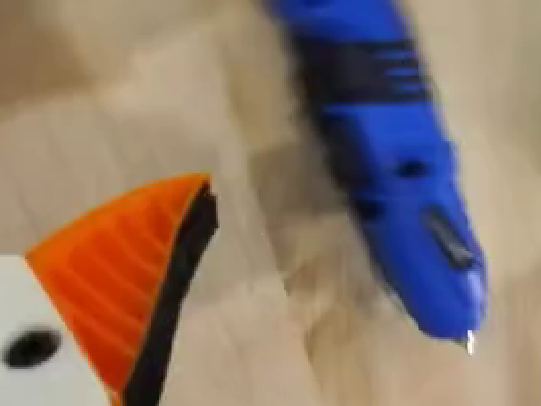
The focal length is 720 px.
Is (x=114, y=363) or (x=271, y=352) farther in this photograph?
(x=271, y=352)

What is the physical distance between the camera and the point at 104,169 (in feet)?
0.843

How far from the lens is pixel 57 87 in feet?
0.776

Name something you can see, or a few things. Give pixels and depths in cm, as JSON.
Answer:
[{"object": "blue screwdriver", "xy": [379, 148], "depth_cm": 27.0}]

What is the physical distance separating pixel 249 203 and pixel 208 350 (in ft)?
0.220

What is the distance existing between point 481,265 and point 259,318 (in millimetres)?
102

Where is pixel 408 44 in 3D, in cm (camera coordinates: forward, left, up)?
(25.8, -5.1, 5.9)

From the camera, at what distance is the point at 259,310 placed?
320 millimetres

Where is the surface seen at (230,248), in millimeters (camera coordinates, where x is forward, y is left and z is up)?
(299, 16, -18)

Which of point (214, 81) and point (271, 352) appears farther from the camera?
point (271, 352)

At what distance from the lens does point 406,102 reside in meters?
0.264

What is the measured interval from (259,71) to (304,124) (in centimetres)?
3.3

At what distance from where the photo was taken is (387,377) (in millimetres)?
386

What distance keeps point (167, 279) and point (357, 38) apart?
11.4cm

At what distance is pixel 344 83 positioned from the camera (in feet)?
0.833

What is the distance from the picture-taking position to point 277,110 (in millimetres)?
283

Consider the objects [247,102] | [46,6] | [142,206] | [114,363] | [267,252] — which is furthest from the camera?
[267,252]

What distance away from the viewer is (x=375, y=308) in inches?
14.21
